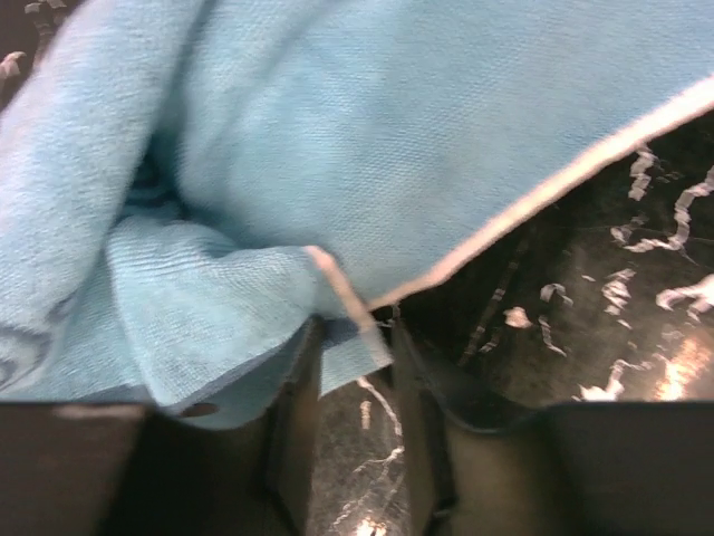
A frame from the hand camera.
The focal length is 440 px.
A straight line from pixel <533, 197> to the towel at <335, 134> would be 64mm long.
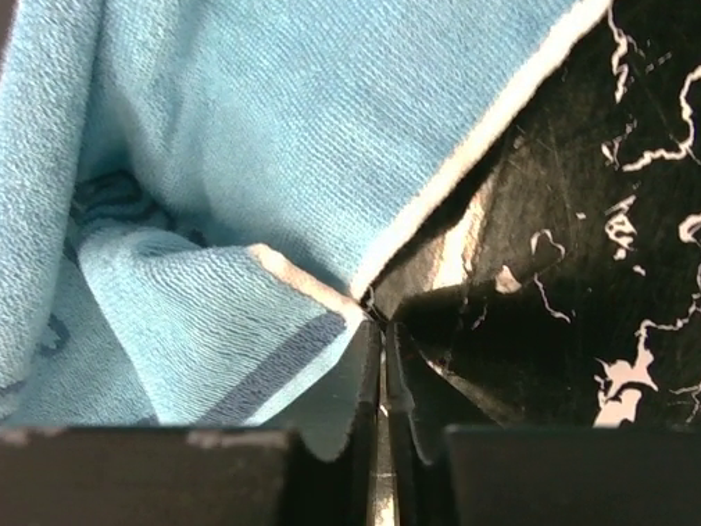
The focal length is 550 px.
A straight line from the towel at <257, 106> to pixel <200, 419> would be 91mm long.
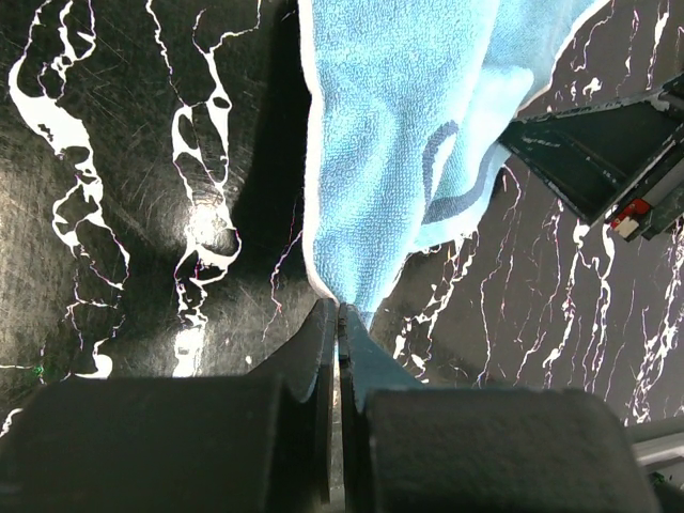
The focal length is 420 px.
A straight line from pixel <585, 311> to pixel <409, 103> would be 271mm long.
